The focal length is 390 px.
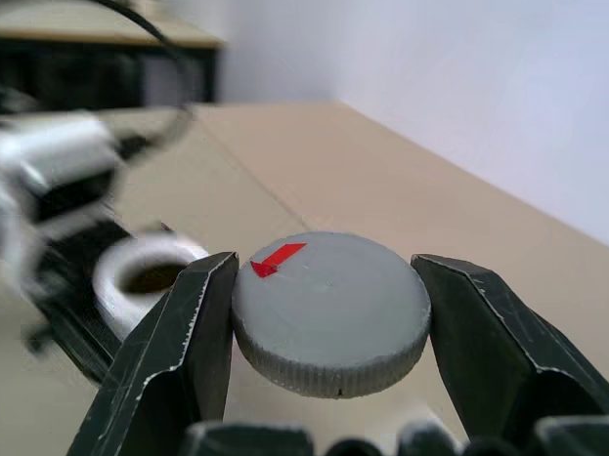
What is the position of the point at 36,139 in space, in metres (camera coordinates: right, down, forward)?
(-0.113, -0.037, 0.158)

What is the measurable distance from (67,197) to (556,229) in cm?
63.1

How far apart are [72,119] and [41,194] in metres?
0.036

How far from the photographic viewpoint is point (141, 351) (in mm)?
61

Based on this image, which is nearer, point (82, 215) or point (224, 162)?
point (82, 215)

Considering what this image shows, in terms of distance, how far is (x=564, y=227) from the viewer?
23.27 inches

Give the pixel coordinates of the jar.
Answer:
(147, 281)

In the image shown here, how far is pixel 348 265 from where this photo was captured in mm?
100

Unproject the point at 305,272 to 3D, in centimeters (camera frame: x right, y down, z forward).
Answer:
(0.0, 1.1, 9.8)

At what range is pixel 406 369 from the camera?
3.19 inches

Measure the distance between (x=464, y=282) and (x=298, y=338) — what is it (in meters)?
0.036

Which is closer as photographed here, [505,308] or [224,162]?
[505,308]

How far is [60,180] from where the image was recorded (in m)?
0.163

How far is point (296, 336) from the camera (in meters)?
0.081

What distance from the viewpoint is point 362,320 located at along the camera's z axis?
3.31 inches

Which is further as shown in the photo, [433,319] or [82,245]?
[82,245]

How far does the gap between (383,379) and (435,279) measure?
2.7 centimetres

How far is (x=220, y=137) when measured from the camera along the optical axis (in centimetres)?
65.3
